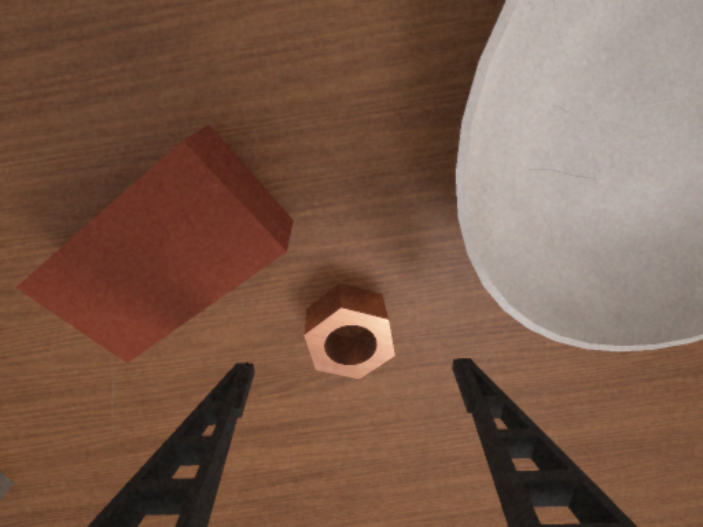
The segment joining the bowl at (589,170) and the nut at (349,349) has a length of 5.2 in.
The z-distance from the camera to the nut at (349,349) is 7.3 in.
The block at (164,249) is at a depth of 5.2 in.
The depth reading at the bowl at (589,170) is 6.0 in.
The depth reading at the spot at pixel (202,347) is 7.6 in.
